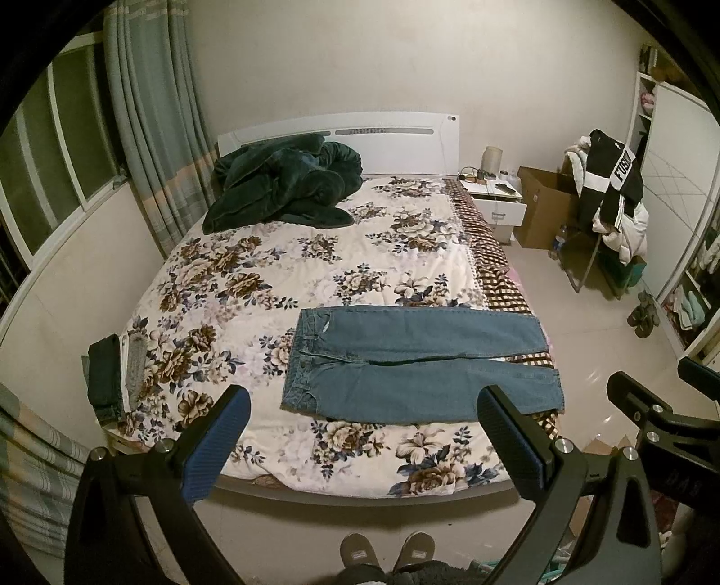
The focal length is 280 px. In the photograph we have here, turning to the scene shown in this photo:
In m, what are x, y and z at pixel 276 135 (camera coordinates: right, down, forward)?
(-0.623, -1.214, 1.642)

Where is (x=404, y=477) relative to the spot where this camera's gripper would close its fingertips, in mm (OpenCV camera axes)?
(105, 401, 460)

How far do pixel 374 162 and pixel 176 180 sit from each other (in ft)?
4.494

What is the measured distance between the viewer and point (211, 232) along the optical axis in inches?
53.95

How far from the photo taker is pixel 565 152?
1.435 metres

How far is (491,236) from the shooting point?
123.2cm

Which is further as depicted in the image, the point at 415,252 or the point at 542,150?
the point at 542,150

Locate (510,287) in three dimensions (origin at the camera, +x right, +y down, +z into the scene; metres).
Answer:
(0.577, -0.065, 0.967)

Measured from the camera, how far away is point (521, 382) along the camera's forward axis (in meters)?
0.696

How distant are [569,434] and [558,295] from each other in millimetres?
1007

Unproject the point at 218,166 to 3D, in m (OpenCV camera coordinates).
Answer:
(-1.089, -1.033, 1.671)

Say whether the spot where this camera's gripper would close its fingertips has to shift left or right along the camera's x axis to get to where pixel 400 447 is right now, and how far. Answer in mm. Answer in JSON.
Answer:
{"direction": "right", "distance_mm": 97}

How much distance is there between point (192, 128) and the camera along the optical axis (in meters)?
1.350

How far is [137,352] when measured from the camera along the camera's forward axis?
78.0cm

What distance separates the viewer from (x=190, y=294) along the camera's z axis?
3.361 feet

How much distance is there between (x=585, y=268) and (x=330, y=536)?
8.061 feet

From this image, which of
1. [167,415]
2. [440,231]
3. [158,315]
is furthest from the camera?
[440,231]

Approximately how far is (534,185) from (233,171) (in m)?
2.090

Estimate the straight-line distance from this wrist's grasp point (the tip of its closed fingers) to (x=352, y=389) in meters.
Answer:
0.651

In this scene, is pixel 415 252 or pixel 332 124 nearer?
pixel 415 252

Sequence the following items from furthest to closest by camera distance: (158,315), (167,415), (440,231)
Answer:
(440,231)
(158,315)
(167,415)

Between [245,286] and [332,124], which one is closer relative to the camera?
[245,286]

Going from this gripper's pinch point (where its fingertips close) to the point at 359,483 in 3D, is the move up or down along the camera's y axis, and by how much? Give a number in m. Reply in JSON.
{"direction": "down", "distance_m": 0.416}

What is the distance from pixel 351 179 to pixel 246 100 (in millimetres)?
1025

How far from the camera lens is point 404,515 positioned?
2.676 feet

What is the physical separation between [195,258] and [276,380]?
873 mm

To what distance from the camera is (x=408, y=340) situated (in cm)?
84.0
